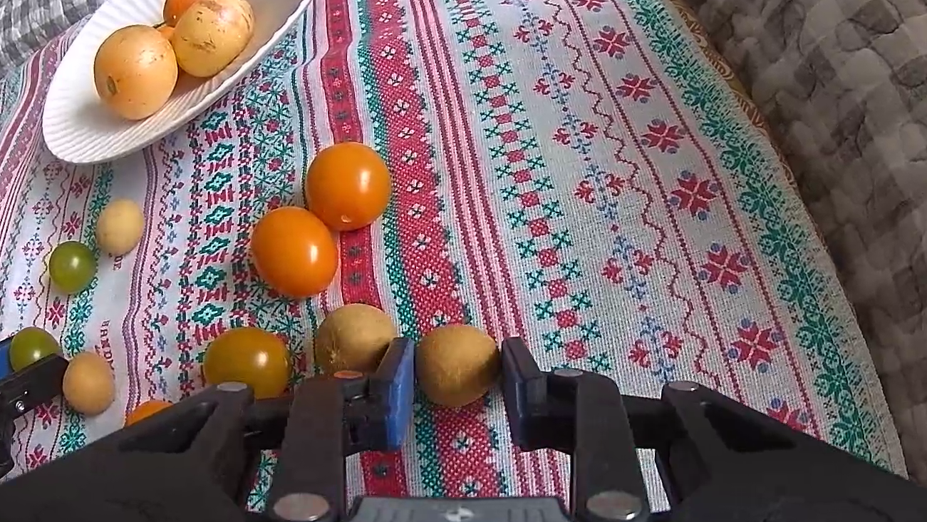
### In the real world, how wide is the orange fruit at [348, 177], in meters? Digits only.
0.033

### Which of the orange fruit at [348, 177] and the larger yellow round fruit at [134, 67] is at the greater distance from the camera?
larger yellow round fruit

